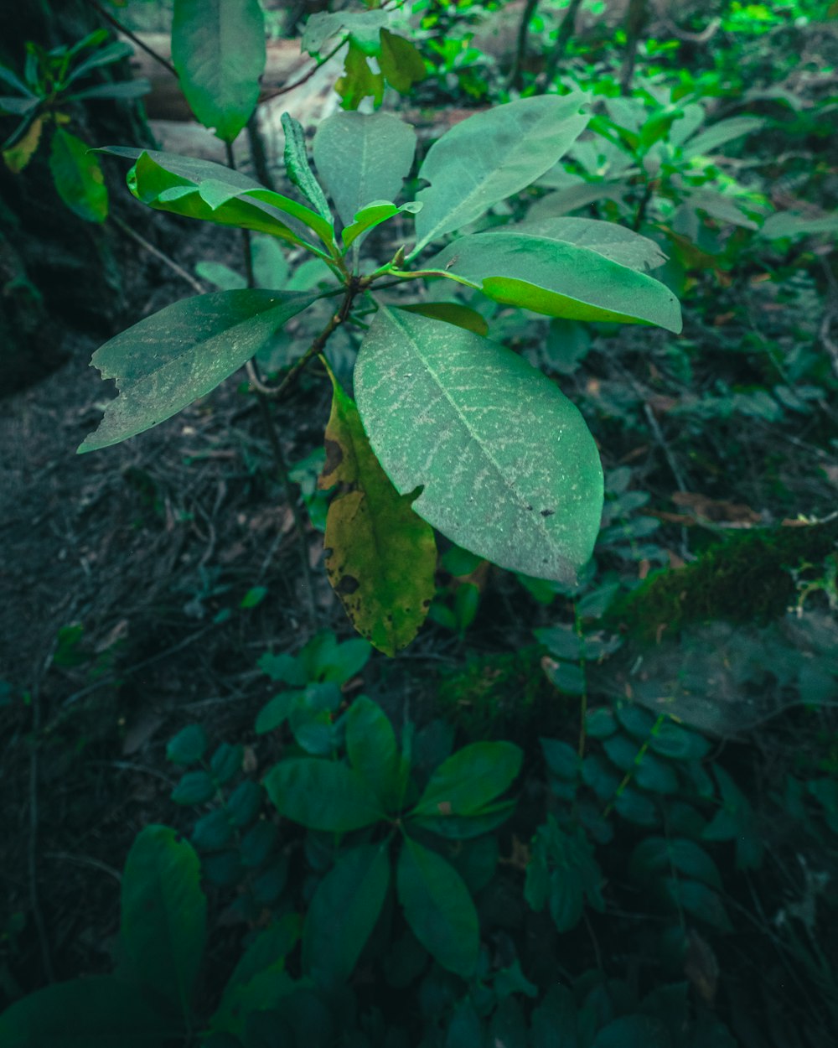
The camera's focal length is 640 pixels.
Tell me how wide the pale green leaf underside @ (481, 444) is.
Maybe 81 mm.

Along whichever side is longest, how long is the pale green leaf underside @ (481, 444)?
Around 138 mm long.

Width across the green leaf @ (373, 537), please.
57 mm or so.

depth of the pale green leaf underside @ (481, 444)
I'd estimate 277 mm.

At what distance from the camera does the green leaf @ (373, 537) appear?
351 mm, roughly.

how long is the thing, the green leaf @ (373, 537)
153 mm or so.

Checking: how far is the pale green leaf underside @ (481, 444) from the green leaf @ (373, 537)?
The distance is about 100 mm.

